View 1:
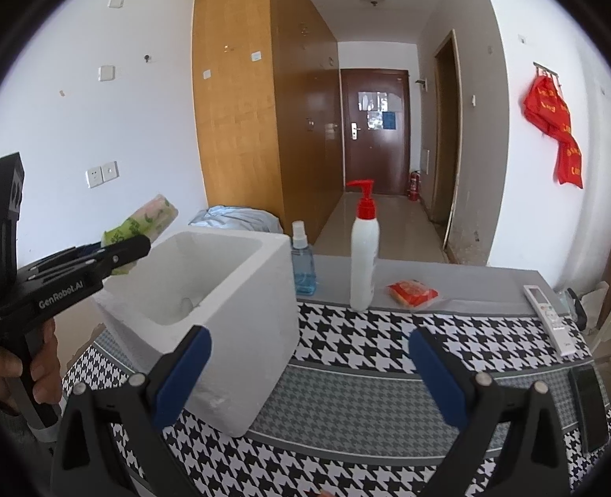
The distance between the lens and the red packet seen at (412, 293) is 0.362 m.
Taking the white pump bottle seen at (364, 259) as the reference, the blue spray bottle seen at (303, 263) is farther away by 0.071 m.
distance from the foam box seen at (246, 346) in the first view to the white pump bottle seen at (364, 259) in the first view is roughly 0.202 m
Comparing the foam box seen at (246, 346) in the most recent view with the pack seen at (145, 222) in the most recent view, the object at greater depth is the foam box.
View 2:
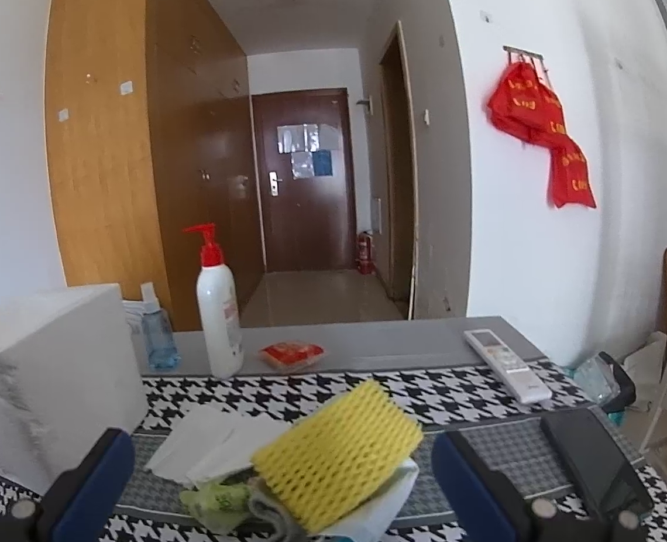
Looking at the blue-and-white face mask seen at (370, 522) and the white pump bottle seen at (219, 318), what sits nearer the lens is the blue-and-white face mask.
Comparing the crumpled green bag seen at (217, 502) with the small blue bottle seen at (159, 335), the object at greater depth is the small blue bottle.
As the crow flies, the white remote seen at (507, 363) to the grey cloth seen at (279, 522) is 0.351 m.
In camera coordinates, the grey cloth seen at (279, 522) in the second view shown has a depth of 0.182 m.
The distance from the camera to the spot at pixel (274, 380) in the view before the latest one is 0.253 m.
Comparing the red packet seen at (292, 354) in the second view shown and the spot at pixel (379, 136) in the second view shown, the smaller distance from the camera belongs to the red packet seen at (292, 354) in the second view shown.
